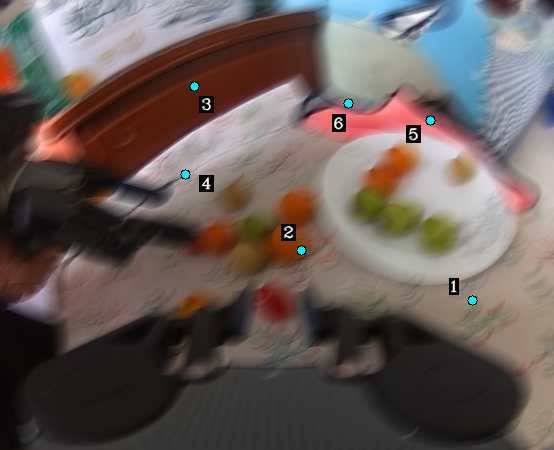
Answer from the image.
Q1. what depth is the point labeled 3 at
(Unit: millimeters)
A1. 335 mm

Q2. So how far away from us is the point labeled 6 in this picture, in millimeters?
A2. 356 mm

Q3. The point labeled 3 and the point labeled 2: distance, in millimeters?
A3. 307 mm

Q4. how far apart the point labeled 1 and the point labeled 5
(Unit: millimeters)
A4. 222 mm

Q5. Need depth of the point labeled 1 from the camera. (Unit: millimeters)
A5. 152 mm

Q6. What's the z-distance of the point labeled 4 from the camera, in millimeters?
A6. 360 mm

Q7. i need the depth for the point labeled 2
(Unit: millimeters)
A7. 205 mm

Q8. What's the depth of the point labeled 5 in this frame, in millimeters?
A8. 256 mm

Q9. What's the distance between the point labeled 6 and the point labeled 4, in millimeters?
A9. 273 mm

